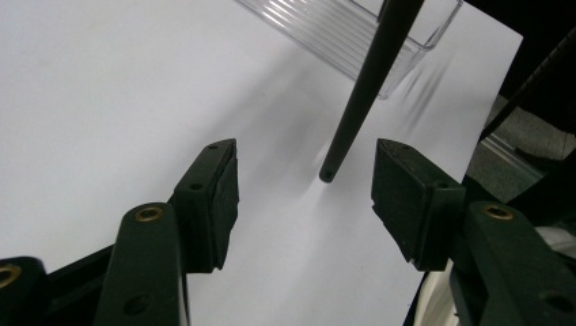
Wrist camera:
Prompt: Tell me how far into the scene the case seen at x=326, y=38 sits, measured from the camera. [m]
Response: ~0.322 meters

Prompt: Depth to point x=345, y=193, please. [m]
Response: ~0.252 meters

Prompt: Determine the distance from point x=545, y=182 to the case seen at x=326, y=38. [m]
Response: ~0.383 meters

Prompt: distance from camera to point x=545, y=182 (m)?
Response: ~0.424 meters

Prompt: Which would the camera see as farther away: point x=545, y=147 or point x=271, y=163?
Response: Point x=545, y=147

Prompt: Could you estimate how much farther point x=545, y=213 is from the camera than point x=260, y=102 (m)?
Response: ~0.159 meters

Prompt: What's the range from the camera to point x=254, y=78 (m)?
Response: ~0.282 meters

